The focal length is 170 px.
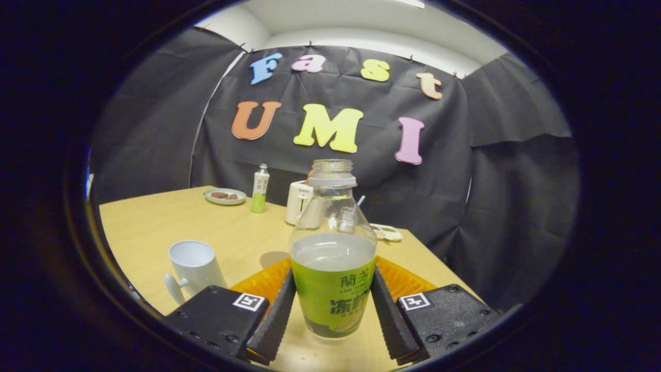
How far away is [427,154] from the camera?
2.615 ft

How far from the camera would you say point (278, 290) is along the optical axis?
79mm

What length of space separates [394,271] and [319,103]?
0.964 meters

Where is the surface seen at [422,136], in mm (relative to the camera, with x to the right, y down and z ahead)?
(484, -337, 792)

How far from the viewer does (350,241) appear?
0.091 meters

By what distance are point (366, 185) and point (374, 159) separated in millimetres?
155

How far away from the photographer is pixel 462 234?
0.719m

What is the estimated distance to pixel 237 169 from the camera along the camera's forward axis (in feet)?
2.708

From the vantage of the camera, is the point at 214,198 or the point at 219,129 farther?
the point at 219,129

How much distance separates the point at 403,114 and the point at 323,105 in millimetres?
455

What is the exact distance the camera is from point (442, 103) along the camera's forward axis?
76.2 cm

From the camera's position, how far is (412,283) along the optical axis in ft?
0.261

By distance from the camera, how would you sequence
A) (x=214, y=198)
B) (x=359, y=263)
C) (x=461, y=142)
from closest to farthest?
(x=359, y=263)
(x=214, y=198)
(x=461, y=142)

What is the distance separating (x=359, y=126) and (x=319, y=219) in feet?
2.752

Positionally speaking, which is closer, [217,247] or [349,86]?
[217,247]

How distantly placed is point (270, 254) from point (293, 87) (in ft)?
3.360

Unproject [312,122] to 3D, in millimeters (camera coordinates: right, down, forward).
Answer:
(-121, -412, 825)

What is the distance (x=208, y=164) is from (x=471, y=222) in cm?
162.2

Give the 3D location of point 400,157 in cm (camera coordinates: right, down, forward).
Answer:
(33.9, -18.8, 80.6)

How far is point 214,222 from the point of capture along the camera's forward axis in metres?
0.391

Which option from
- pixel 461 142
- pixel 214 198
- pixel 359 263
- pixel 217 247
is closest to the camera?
pixel 359 263

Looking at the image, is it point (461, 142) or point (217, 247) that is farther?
point (461, 142)

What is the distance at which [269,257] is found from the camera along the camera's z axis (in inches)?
12.56
